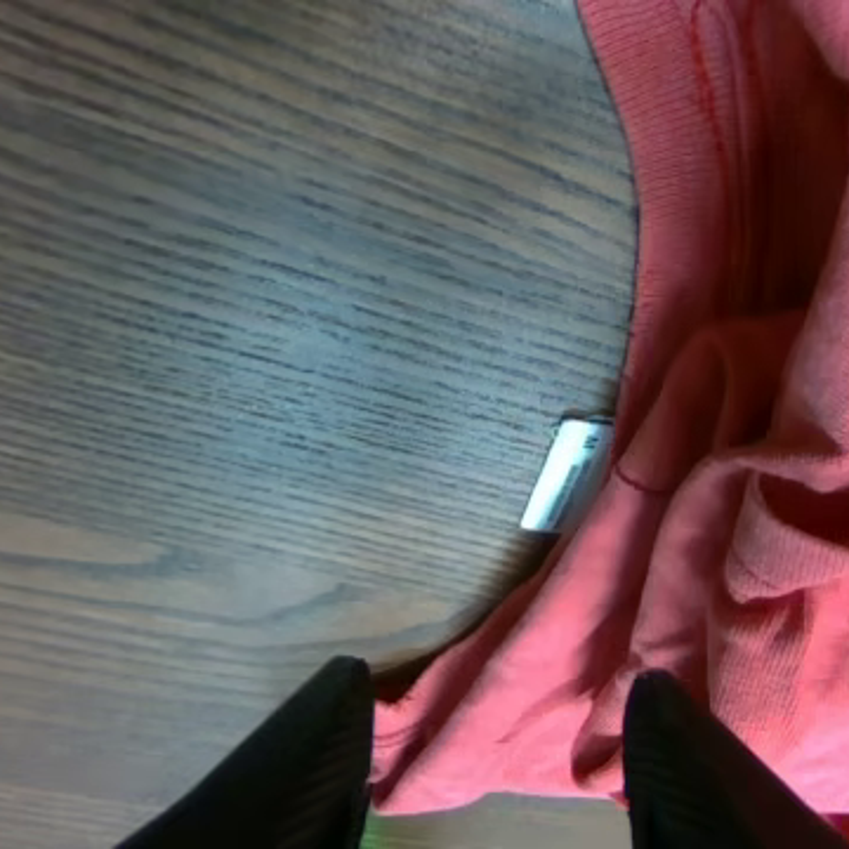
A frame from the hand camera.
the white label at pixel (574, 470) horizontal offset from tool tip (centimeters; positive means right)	1.5
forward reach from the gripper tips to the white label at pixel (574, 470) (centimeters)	7.0
